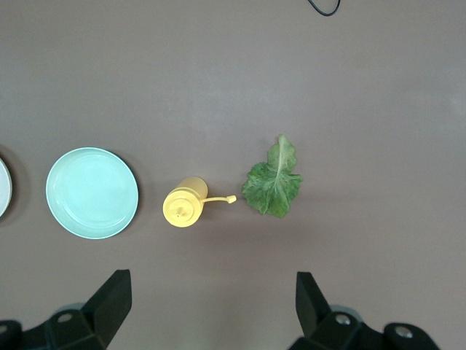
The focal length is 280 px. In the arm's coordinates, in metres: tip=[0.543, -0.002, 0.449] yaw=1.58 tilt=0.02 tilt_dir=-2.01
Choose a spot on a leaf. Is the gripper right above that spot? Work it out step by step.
Leaf: at (272, 183)
Going straight down, the gripper lands at: (232, 181)
Error right in the image ≈ 0.085 m
Error up in the image ≈ -0.002 m
Image right, in the arm's axes = (cos(yaw), sin(yaw)) = (cos(1.58), sin(1.58)) = (-0.009, 1.000)
Image up, in the arm's axes = (-sin(yaw), cos(yaw)) = (-1.000, -0.009)
Move = error right × image right + error up × image up = 0.085 × (-0.009, 1.000) + (-0.002) × (-1.000, -0.009) = (0.001, 0.085) m
New position = tip + move = (0.543, -0.002) + (0.001, 0.085) = (0.544, 0.083) m
Length of the move = √(0.001² + 0.085²) = 0.085 m
Lined up (within 0.02 m)? 0.085 ≥ 0.02, so no
